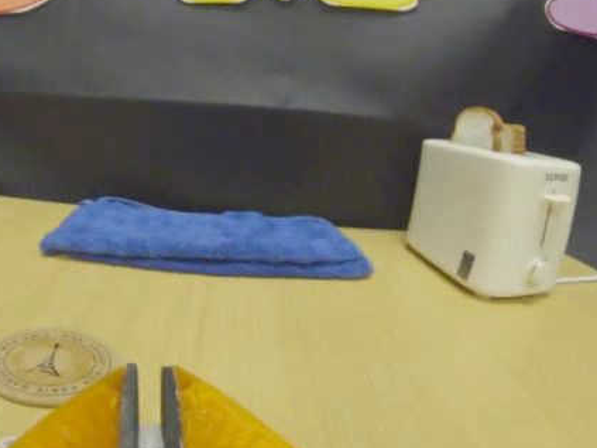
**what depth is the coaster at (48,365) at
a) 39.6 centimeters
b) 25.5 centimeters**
b

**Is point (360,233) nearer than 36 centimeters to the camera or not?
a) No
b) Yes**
a

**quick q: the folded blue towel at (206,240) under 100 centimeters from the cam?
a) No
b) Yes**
b

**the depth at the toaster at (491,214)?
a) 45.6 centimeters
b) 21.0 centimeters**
a

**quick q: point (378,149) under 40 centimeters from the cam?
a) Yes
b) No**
b

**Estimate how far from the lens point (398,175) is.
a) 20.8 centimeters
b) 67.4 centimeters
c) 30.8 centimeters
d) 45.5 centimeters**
b

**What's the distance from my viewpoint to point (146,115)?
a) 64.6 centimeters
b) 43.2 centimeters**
a

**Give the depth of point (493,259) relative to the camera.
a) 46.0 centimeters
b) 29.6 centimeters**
a

